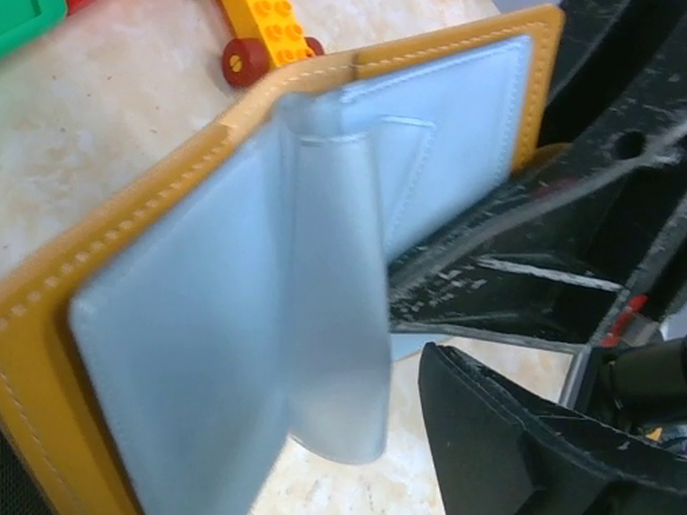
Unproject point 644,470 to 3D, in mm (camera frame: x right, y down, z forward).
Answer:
(38, 27, 80)

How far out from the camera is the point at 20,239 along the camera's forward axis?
241mm

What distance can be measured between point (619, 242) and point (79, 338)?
0.512 ft

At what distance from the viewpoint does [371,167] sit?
0.13m

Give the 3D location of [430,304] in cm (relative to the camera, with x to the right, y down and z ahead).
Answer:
(2.3, 1.3, 16.8)

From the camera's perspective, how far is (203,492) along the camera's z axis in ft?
0.36

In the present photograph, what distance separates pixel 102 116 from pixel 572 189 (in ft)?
0.74

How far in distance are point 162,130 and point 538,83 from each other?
0.21 metres

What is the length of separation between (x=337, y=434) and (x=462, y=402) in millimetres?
42

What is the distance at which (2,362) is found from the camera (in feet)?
0.23

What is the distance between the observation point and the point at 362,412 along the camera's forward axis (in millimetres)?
152

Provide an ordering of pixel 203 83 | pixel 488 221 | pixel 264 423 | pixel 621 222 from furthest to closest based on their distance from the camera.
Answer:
pixel 203 83
pixel 621 222
pixel 488 221
pixel 264 423

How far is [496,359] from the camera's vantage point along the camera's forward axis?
427 millimetres

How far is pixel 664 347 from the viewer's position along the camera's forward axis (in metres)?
0.46

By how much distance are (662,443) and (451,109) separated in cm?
47.0

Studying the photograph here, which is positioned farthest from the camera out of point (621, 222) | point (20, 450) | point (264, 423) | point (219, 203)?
point (621, 222)

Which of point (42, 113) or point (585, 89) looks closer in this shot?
point (585, 89)

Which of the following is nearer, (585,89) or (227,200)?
(227,200)

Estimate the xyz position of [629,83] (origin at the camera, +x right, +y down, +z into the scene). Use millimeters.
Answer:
(80, -49, 184)

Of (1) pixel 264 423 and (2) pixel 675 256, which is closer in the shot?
(1) pixel 264 423

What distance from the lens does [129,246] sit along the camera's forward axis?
3.27 inches

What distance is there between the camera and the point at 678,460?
0.292 ft

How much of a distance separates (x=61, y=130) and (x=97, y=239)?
0.22 metres
